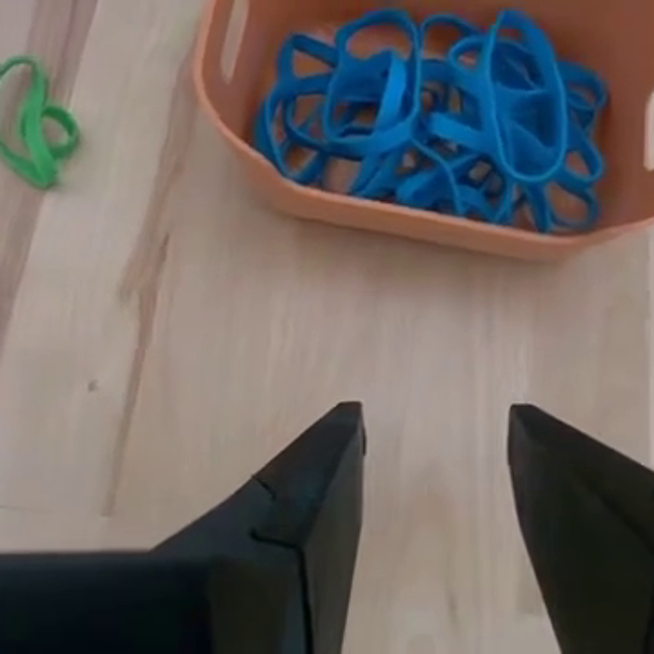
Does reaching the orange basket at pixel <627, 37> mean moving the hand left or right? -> The orange basket at pixel <627, 37>? right.
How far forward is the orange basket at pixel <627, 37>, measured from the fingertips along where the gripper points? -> 14.3 cm or so.
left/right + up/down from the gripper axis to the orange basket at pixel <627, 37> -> Move 7.9 cm to the right and 8.0 cm up.
